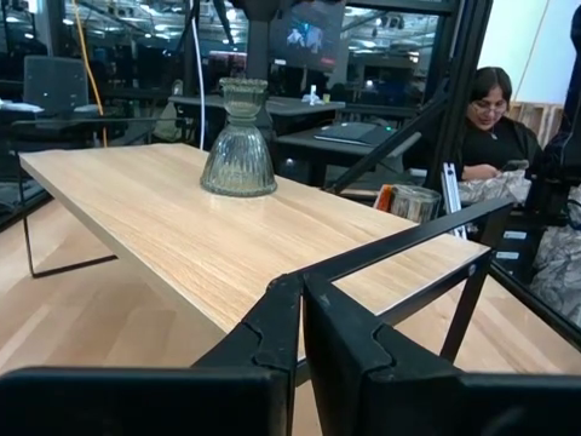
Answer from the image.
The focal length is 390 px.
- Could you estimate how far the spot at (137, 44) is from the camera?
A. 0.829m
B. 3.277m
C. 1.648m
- B.
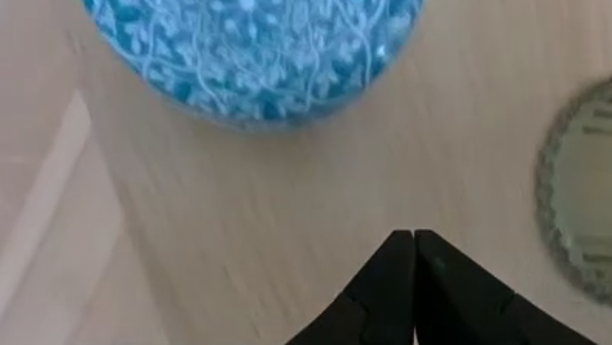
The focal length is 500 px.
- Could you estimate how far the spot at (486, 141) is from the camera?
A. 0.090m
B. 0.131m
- B.
